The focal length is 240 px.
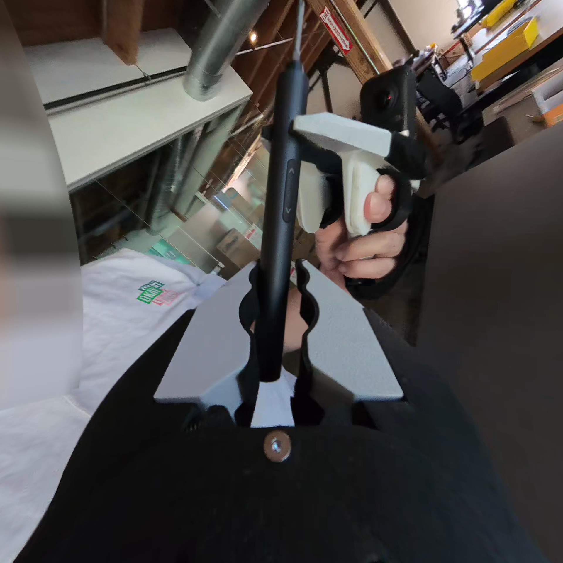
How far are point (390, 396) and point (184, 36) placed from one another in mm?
4451

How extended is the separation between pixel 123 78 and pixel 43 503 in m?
3.387

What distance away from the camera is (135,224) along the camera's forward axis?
4.811m

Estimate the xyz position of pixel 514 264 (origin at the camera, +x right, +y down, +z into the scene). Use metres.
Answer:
(0.248, -0.018, 0.252)

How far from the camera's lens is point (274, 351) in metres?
0.125

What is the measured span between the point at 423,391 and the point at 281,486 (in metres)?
0.045

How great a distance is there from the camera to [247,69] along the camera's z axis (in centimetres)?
479.5

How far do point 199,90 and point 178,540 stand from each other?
11.990ft

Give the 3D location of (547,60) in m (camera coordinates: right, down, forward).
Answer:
(1.633, -1.359, 1.451)

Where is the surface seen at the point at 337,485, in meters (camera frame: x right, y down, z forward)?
(0.011, 0.038, 0.045)

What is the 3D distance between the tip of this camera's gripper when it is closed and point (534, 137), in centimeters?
49.5

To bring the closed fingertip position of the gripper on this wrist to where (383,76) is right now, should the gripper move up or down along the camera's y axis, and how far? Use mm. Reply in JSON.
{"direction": "up", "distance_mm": 164}

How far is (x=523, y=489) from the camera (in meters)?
0.147

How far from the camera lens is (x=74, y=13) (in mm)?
2024

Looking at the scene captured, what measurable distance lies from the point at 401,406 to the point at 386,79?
0.844ft

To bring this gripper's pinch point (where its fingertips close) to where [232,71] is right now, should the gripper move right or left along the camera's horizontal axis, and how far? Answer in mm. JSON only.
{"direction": "left", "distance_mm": 693}

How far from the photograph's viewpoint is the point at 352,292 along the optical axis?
0.222 meters

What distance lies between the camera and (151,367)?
0.072 metres

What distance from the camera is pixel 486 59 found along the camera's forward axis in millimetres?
1600

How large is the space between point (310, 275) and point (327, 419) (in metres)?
0.067

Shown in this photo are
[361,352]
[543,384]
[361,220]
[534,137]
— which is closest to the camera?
[361,352]

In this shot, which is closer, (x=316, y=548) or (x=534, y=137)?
(x=316, y=548)

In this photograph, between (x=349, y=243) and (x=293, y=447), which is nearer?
(x=293, y=447)

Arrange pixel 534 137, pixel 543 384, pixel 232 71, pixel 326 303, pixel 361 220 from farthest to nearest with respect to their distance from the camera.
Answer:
pixel 232 71
pixel 534 137
pixel 543 384
pixel 361 220
pixel 326 303

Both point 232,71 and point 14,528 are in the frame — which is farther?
point 232,71

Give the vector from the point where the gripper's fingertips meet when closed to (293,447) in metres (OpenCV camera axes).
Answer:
(0.004, 0.048, -0.103)

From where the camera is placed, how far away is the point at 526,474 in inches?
5.90
